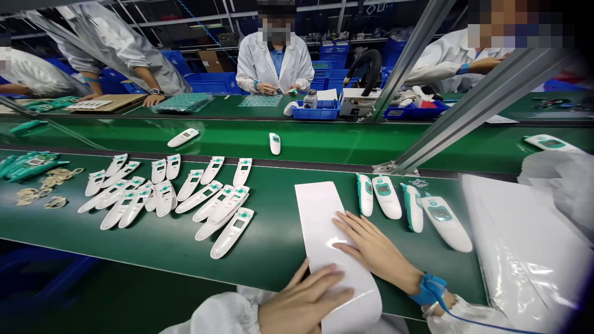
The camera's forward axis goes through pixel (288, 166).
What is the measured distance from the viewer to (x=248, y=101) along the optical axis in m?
0.867

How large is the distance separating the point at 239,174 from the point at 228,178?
1.38 inches

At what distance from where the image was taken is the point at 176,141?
598mm

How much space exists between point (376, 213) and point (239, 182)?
1.236 ft

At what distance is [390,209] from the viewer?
340mm

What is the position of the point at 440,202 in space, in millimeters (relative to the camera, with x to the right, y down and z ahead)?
(349, 110, 334)

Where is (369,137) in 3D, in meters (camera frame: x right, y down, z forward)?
(0.414, -0.204, 0.748)

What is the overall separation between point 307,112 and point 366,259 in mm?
654

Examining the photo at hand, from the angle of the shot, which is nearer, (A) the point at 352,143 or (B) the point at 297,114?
(B) the point at 297,114

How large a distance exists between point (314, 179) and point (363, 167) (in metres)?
0.162

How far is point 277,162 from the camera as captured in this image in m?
0.472

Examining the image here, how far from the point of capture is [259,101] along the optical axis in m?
0.861

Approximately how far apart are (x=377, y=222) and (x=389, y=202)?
0.230ft

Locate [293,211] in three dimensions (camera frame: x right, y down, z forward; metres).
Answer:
(0.013, 0.151, 0.371)

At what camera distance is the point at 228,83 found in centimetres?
172.5

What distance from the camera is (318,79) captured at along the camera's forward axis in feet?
4.774

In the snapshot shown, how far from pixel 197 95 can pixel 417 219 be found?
4.099ft

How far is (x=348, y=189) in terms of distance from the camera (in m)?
0.398

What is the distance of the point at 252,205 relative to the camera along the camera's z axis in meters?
0.394
